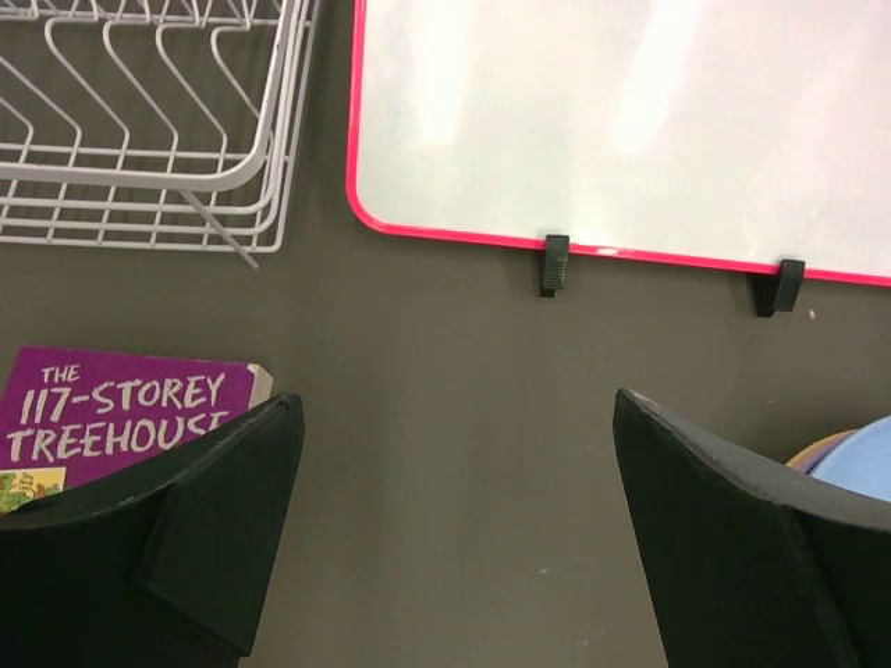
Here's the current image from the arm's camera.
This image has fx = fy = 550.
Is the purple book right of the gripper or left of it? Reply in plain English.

To center on the purple book, the arm must translate left.

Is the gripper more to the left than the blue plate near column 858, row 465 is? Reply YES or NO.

YES

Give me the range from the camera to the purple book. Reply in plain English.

The depth of the purple book is 10.8 inches.

